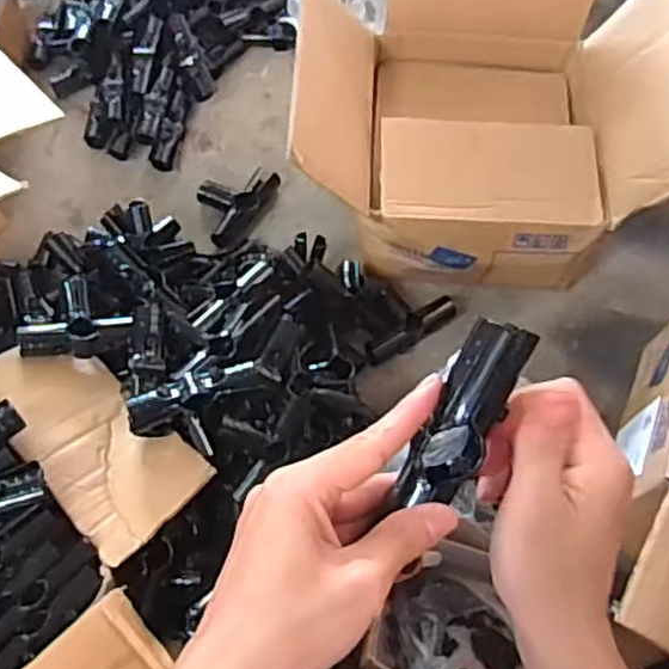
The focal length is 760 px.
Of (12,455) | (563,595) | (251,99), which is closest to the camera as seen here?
(563,595)

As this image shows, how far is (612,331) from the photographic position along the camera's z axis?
1.048 meters

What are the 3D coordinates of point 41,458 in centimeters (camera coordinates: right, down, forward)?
(-28.8, 12.3, 71.8)

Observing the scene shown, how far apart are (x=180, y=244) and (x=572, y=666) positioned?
72.9 centimetres

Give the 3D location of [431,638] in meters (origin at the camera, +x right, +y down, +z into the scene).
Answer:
(0.097, 0.312, 0.760)

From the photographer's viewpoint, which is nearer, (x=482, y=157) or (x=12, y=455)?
(x=12, y=455)

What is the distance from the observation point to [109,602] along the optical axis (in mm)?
671

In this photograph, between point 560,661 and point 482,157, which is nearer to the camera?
point 560,661

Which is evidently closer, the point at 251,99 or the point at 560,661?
the point at 560,661

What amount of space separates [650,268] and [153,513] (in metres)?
0.730

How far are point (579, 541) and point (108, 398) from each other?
556 mm

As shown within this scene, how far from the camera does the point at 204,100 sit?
1149 millimetres

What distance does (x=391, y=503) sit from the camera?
37.1 cm

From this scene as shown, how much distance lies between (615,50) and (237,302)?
0.606 metres

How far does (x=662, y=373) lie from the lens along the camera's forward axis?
0.832 meters

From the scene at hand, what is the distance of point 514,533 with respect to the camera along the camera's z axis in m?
0.353

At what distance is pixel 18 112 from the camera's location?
0.953 metres

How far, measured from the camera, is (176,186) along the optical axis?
107.1 cm

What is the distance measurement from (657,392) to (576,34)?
21.76 inches

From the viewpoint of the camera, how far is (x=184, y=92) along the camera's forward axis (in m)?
1.139

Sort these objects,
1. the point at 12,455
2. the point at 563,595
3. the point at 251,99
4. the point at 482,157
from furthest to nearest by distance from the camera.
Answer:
the point at 251,99, the point at 482,157, the point at 12,455, the point at 563,595

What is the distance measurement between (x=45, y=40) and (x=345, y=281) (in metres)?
0.626

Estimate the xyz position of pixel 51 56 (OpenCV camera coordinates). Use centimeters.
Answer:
(-42.7, -41.1, 115.3)
